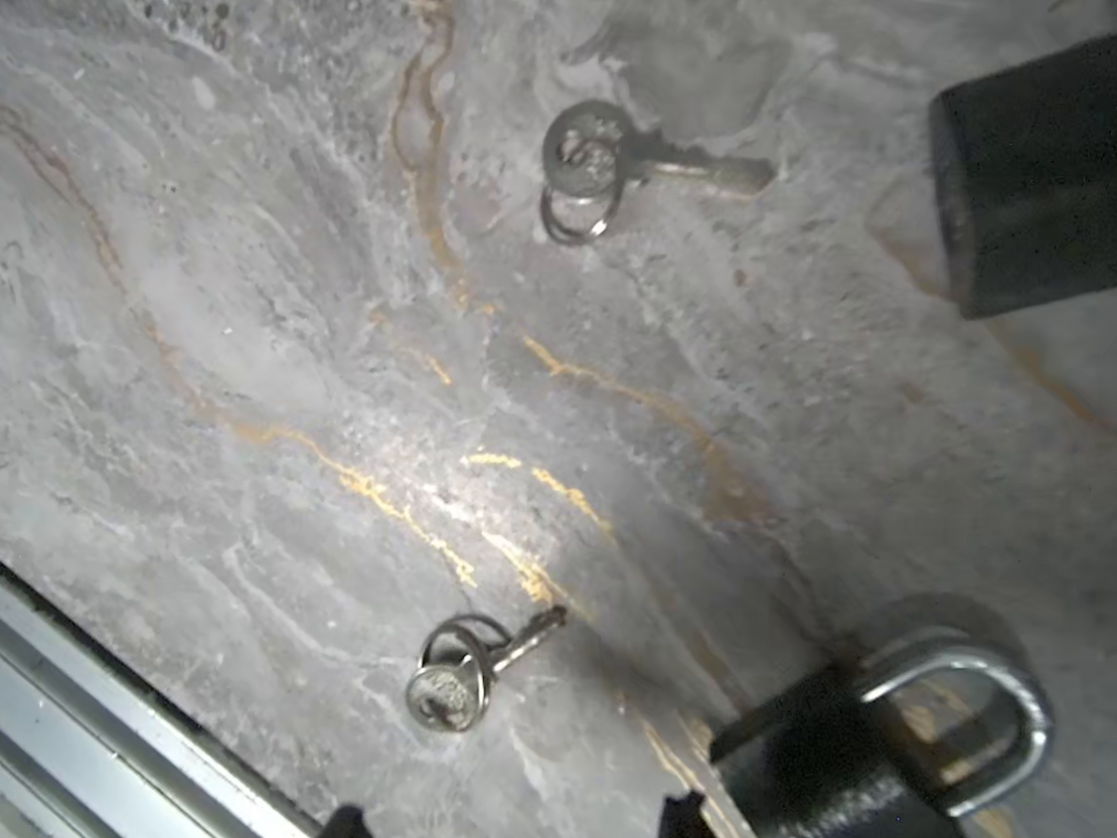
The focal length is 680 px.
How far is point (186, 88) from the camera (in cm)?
14.7
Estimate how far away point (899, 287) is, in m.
0.111
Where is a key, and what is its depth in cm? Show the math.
Position in the image: (451, 686)
Endpoints: (443, 622), (499, 672)
Apparent span = √((499 - 443)² + (672 - 622)²) = 75 px
Physical span ≈ 1.5 cm
Depth = focal length × physical span / apparent span = 680 × 1.5 / 75 = 13.6 cm
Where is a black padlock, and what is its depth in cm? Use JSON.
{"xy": [840, 804], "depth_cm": 11.2}
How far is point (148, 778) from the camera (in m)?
0.178
